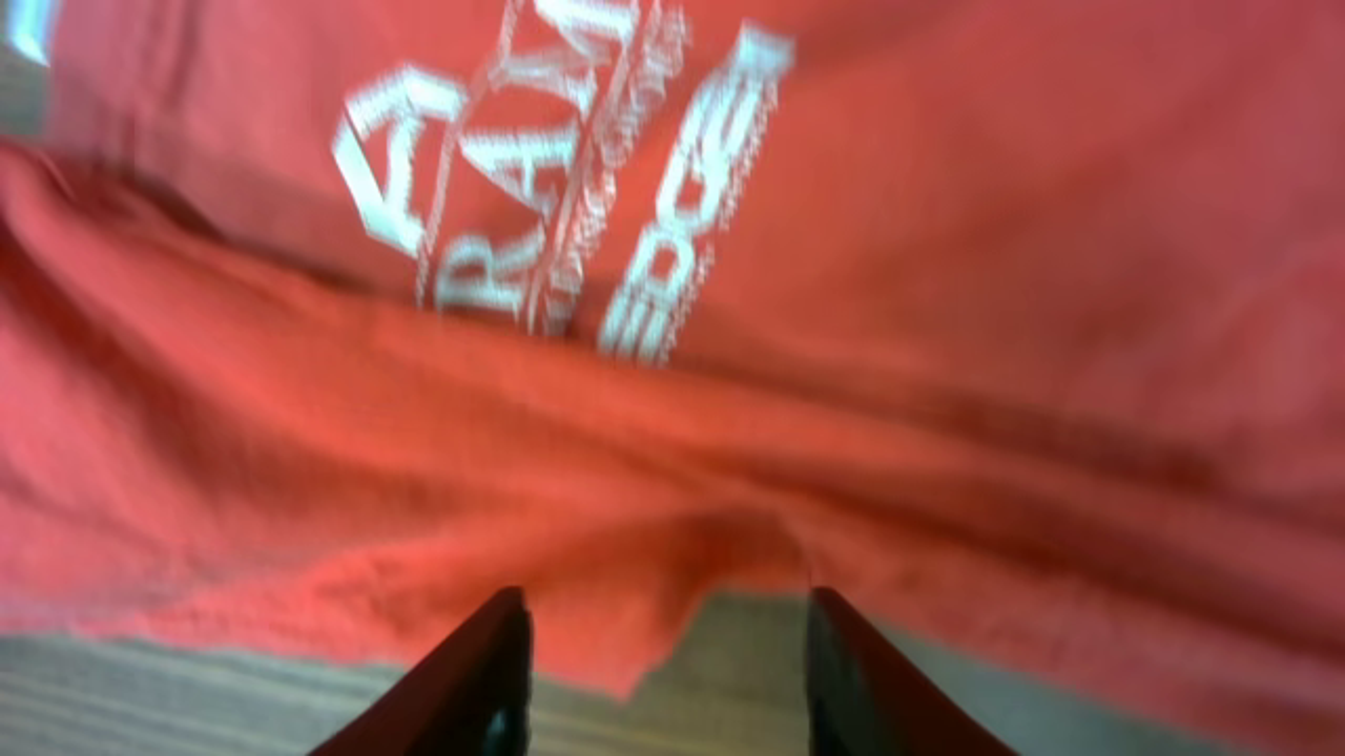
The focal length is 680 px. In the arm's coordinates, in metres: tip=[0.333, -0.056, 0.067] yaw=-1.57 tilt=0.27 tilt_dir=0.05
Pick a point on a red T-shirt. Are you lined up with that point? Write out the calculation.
Red T-shirt: pixel (627, 305)
Going straight down, the gripper lands at: (673, 454)
Offset right in the picture ~ -0.011 m
Offset up in the picture ~ 0.038 m
Picture right, in the arm's axes = (cos(yaw), sin(yaw)) = (cos(-1.57), sin(-1.57)) = (0.001, -1.000)
Picture up, in the arm's axes = (-sin(yaw), cos(yaw)) = (1.000, 0.001)
Move = offset right * picture right + offset up * picture up = -0.011 * (0.001, -1.000) + 0.038 * (1.000, 0.001) = (0.038, 0.011) m
New position = tip + move = (0.333, -0.056) + (0.038, 0.011) = (0.371, -0.045) m
Distance to move = sqrt(0.038**2 + 0.011**2) = 0.040 m
Lined up (within 0.02 m)? 0.040 >= 0.02, so no
